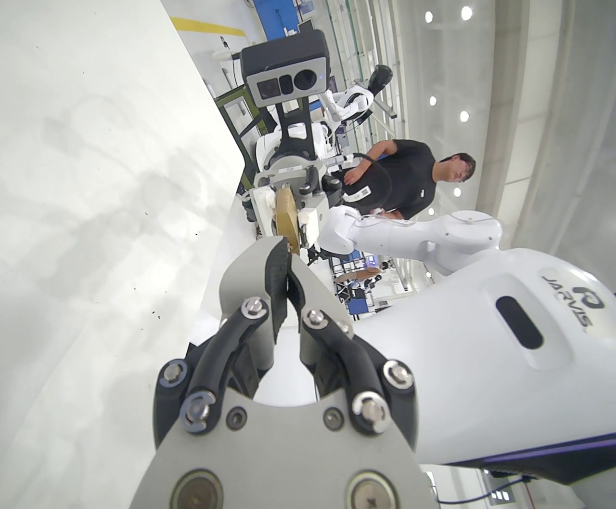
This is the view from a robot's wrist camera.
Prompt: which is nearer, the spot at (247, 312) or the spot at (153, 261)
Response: The spot at (247, 312).

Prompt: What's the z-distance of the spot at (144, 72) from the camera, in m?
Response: About 0.34 metres.

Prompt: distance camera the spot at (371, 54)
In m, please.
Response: About 4.55 metres.

